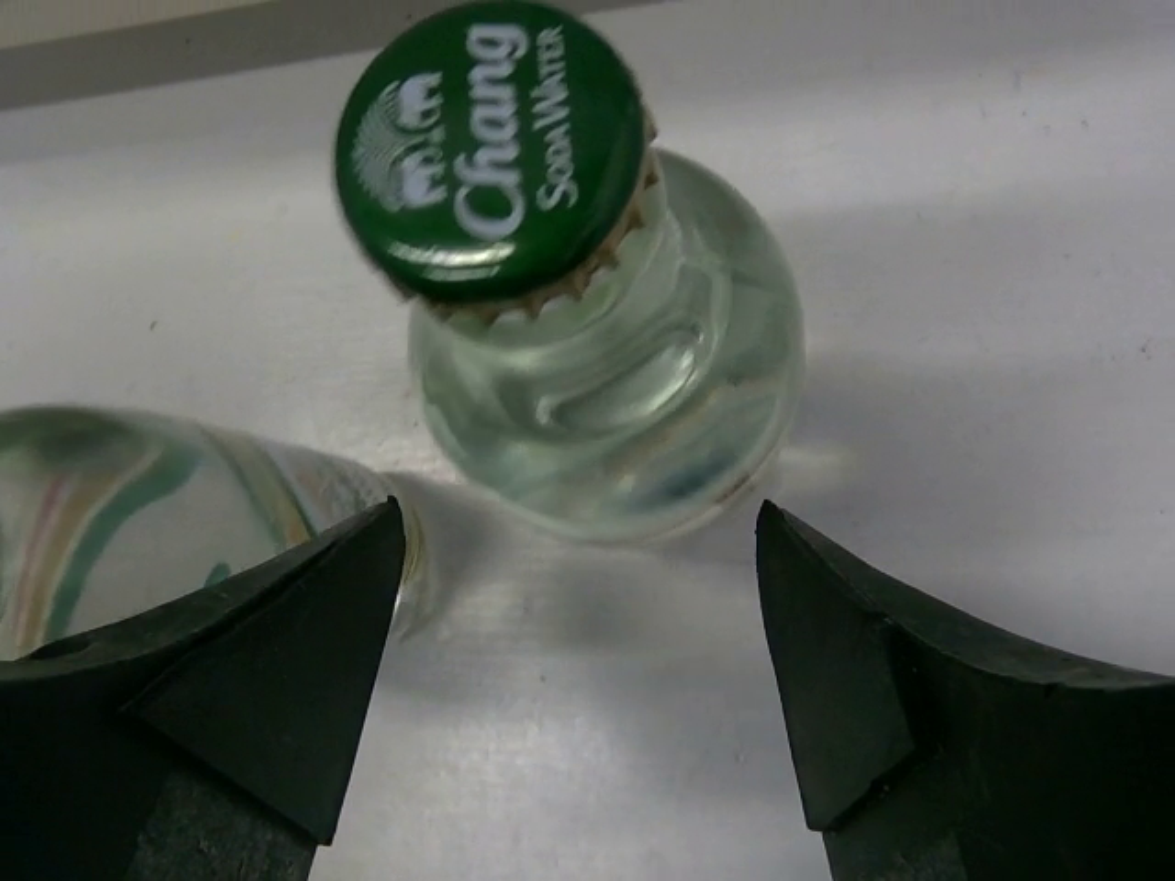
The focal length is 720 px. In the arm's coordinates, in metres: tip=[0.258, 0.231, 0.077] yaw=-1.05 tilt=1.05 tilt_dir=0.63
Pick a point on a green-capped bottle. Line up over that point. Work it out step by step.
Green-capped bottle: at (606, 377)
Going straight down, the gripper lands at: (577, 526)
Error right in the image ≈ 0.020 m
Error up in the image ≈ 0.015 m
Image right, in the arm's axes = (cos(yaw), sin(yaw)) = (cos(-1.05), sin(-1.05)) = (0.498, -0.867)
Image up, in the arm's axes = (-sin(yaw), cos(yaw)) = (0.867, 0.498)
Move = error right * image right + error up * image up = 0.020 * (0.498, -0.867) + 0.015 * (0.867, 0.498) = (0.023, -0.010) m
Target = tip + move = (0.258, 0.231) + (0.023, -0.010) = (0.281, 0.221) m
Length of the move = sqrt(0.023^2 + (-0.010)^2) = 0.025 m
Lined up already (within 0.02 m)? 0.025 >= 0.02, so no
